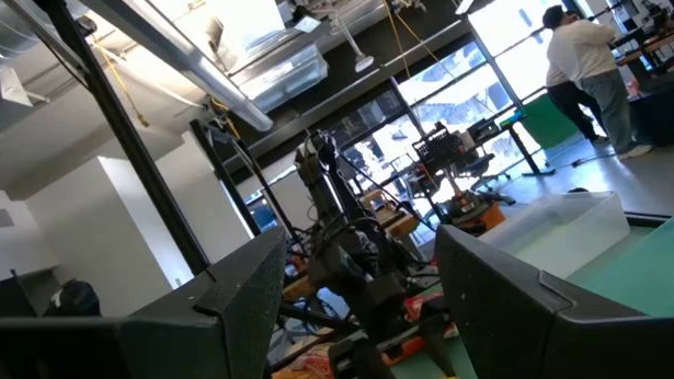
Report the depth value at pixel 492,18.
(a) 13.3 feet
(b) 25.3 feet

(a)

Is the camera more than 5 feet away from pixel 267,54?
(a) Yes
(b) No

(a)

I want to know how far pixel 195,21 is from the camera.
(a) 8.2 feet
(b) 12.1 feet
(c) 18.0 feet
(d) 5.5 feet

(a)

